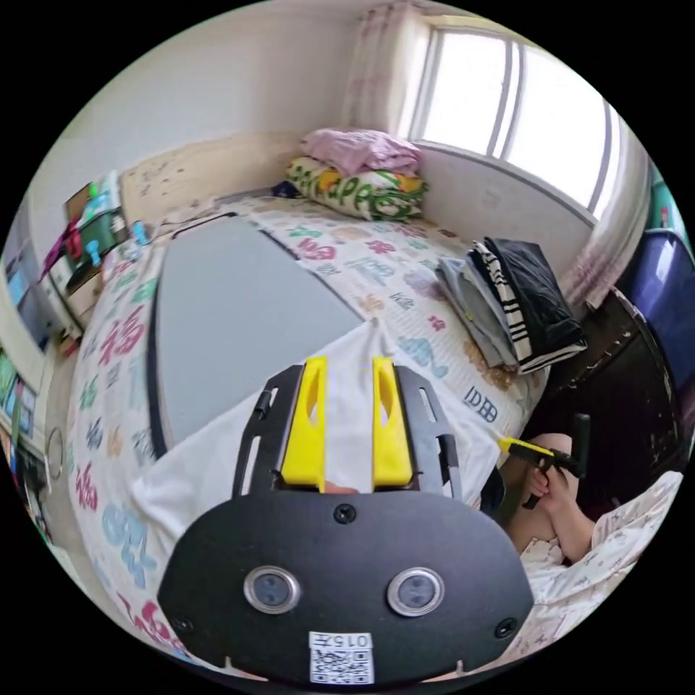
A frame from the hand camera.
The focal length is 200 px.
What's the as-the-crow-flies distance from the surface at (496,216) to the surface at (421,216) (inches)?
Roughly 28.7 inches.
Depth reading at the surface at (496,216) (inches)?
Roughly 44.1 inches.
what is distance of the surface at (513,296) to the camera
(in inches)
Roughly 21.5 inches.
